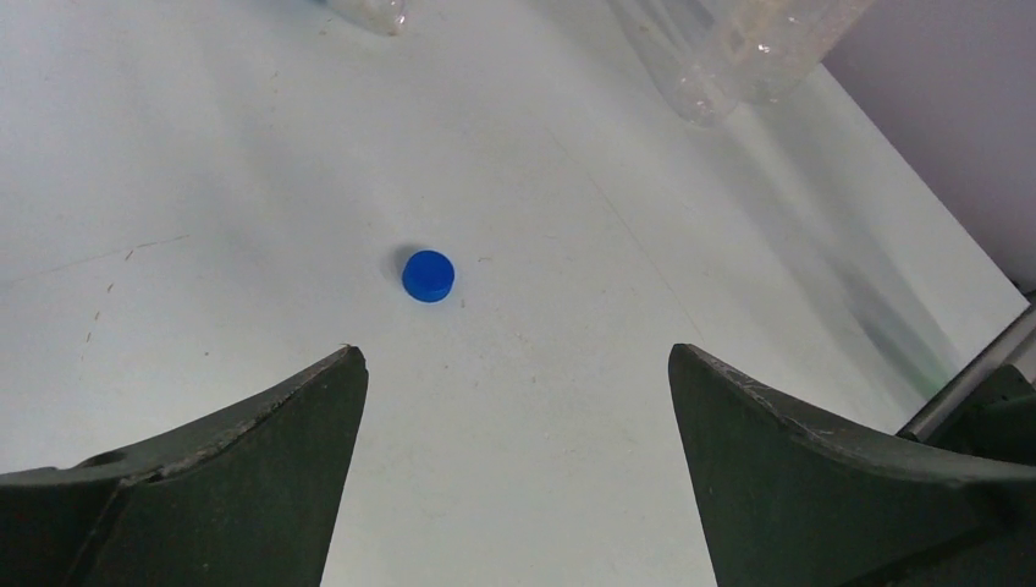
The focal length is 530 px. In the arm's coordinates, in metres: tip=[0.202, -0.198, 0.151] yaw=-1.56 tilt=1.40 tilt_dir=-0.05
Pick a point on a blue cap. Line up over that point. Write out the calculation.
Blue cap: at (429, 268)
Spot straight below the gripper: (420, 460)
Offset right in the picture ≈ -0.007 m
Offset up in the picture ≈ 0.108 m
Picture right, in the arm's axes = (cos(yaw), sin(yaw)) = (cos(-1.56), sin(-1.56)) = (0.011, -1.000)
Picture up, in the arm's axes = (-sin(yaw), cos(yaw)) = (1.000, 0.011)
Move = offset right × picture right + offset up × picture up = -0.007 × (0.011, -1.000) + 0.108 × (1.000, 0.011) = (0.108, 0.008) m
Goal = tip + move = (0.202, -0.198) + (0.108, 0.008) = (0.310, -0.190) m
Distance to move = √(0.108² + 0.008²) = 0.108 m
Lined up already (within 0.02 m)? 0.108 ≥ 0.02, so no
